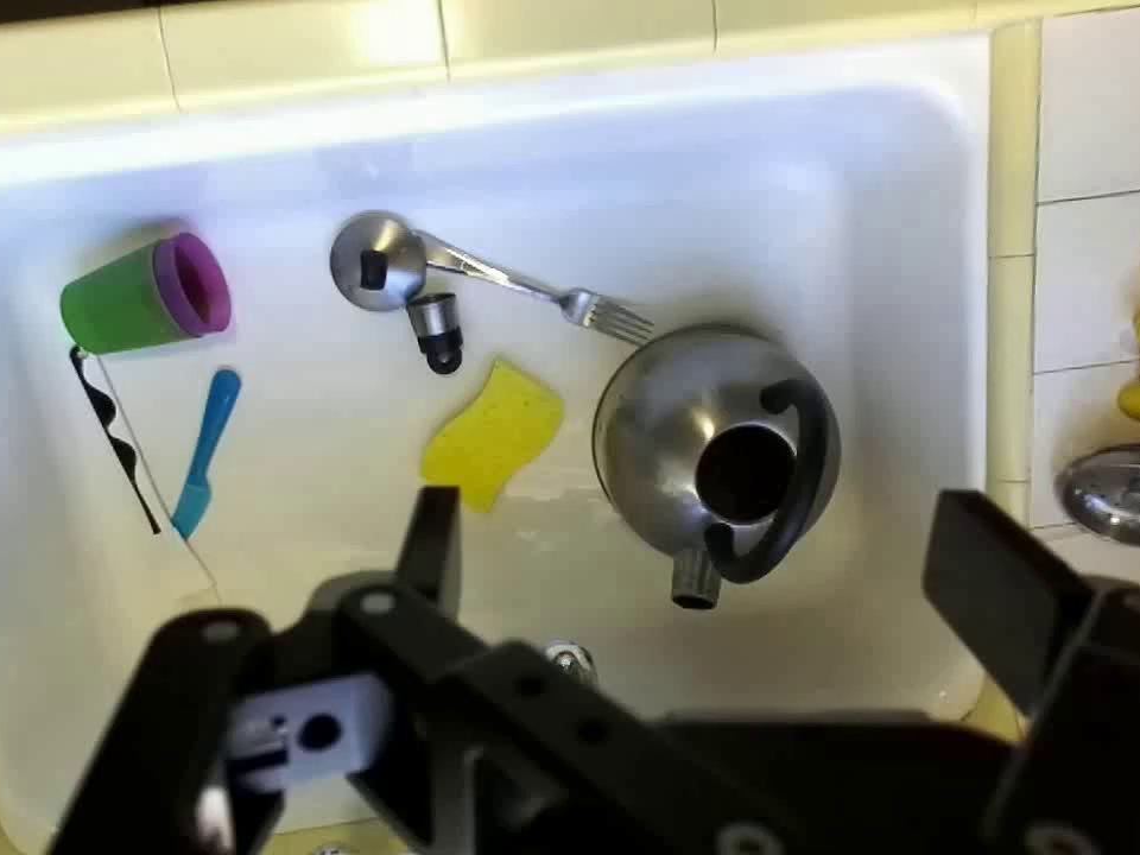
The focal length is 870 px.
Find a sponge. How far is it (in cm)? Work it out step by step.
Position in the image: (499, 432)
Opposite edges: (457, 410), (525, 465)
Apparent size = √((525 − 457)² + (465 − 410)²) = 87 px
Physical size ≈ 5.5 cm
Depth = focal length × physical size ÷ apparent size = 870 × 5.5 ÷ 87 = 55.0 cm
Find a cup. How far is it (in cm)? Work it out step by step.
Position in the image: (120, 303)
Opposite edges: (68, 332), (222, 272)
Apparent size = √((222 − 68)² + (332 − 272)²) = 165 px
Physical size ≈ 9.1 cm
Depth = focal length × physical size ÷ apparent size = 870 × 9.1 ÷ 165 = 48.0 cm
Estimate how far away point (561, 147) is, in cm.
46.0
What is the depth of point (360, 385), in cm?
53.2
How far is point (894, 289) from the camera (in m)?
0.480
